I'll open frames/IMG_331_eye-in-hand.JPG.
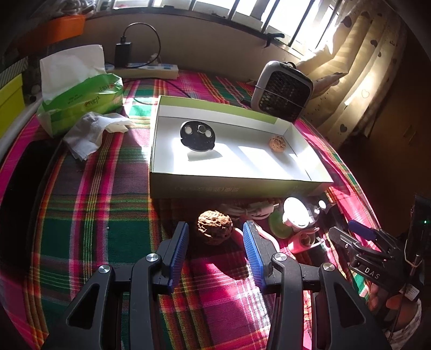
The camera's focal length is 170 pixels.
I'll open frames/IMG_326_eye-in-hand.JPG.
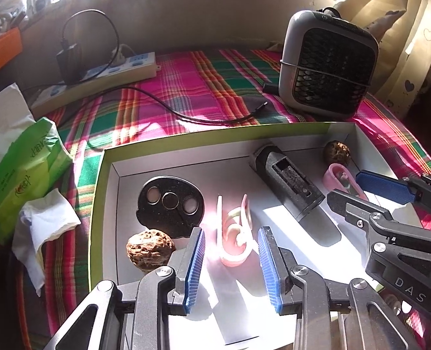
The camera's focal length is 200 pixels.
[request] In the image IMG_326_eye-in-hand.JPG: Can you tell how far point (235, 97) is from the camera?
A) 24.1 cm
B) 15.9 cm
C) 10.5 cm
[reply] A)
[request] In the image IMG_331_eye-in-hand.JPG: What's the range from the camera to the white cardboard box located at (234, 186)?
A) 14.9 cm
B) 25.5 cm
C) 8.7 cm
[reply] A)
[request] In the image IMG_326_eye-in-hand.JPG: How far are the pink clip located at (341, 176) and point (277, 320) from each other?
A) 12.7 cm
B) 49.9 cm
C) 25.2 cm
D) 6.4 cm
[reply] A)
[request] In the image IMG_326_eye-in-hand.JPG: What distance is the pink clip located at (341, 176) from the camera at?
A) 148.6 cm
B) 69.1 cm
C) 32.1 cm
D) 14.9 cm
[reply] D)
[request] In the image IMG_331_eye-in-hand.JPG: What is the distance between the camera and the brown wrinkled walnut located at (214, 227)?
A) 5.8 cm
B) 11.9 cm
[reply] B)
